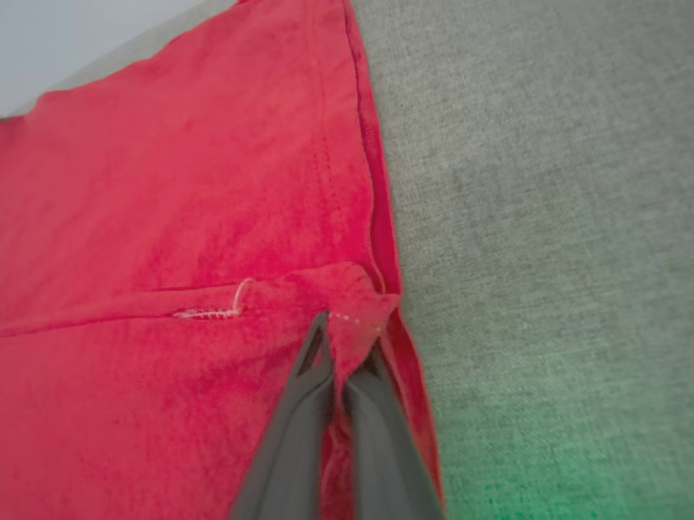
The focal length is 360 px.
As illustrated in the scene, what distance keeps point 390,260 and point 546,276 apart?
0.133 feet

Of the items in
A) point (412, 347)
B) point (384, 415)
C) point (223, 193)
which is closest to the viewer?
point (384, 415)

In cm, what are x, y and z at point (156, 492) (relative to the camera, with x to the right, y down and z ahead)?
(-5.4, 6.6, 9.3)

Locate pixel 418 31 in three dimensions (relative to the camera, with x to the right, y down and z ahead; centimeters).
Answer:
(2.7, -8.7, 14.3)

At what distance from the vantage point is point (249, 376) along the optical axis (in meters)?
0.098

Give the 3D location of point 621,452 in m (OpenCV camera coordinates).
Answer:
(0.061, 0.042, 0.075)

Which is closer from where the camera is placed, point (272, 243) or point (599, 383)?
point (599, 383)

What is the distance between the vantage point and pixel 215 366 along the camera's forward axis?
3.95 inches

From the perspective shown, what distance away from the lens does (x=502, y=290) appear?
95mm

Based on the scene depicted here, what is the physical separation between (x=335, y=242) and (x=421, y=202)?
2.9cm

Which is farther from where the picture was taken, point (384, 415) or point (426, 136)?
point (426, 136)

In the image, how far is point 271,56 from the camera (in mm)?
155

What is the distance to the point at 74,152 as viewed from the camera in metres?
0.173

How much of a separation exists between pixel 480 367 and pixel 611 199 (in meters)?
0.057

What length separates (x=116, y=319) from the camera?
4.67 inches

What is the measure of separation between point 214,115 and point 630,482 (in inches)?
7.01

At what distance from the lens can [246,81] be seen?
0.507 ft

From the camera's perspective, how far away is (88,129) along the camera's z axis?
0.177 m

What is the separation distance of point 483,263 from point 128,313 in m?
0.116

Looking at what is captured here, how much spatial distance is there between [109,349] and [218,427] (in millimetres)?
51

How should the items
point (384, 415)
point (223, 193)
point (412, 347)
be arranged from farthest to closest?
point (223, 193), point (412, 347), point (384, 415)

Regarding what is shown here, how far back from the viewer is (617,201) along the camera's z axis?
0.096 meters

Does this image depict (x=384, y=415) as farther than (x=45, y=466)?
No
